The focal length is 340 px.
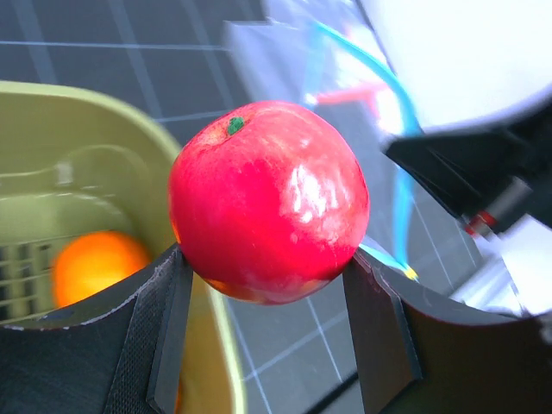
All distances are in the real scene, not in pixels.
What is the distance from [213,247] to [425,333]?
6.4 centimetres

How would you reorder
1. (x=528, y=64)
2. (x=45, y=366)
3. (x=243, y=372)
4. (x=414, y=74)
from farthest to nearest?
(x=414, y=74), (x=528, y=64), (x=243, y=372), (x=45, y=366)

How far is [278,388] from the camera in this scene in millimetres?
394

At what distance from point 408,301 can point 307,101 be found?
52.8 centimetres

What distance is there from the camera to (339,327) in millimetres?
466

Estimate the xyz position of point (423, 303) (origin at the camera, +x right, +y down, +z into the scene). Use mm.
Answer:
(35, 22, 80)

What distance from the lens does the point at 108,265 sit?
0.254 metres

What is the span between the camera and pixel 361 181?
12.1 centimetres

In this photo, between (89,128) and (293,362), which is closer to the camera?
(89,128)

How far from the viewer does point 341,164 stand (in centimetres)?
11.3

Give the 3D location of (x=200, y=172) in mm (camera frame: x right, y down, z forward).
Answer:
(-24, -11, 105)

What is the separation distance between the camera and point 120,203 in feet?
1.097

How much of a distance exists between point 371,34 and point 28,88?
712mm

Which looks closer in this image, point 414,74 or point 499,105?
point 499,105

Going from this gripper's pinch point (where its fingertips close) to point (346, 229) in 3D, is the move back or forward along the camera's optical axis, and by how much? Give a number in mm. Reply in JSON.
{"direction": "back", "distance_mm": 38}

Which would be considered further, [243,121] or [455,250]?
[455,250]

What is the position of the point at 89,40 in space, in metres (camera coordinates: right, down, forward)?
(-0.226, -0.203, 0.403)

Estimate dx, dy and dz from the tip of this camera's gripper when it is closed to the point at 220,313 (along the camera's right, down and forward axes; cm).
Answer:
(-3.3, 4.9, 6.8)

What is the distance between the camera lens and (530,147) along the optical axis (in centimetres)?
19.1

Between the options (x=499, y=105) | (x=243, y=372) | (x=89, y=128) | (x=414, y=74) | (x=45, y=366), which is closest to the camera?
(x=45, y=366)

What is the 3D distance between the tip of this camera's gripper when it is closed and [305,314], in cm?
32.1

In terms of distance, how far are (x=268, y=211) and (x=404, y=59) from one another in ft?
2.678

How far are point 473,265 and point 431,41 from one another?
0.481m

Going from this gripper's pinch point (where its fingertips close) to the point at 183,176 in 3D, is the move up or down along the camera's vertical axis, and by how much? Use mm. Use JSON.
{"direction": "up", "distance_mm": 29}

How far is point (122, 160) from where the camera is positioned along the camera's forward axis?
272mm

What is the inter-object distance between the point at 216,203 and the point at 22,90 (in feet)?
0.577

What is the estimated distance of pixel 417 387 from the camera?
0.073 m
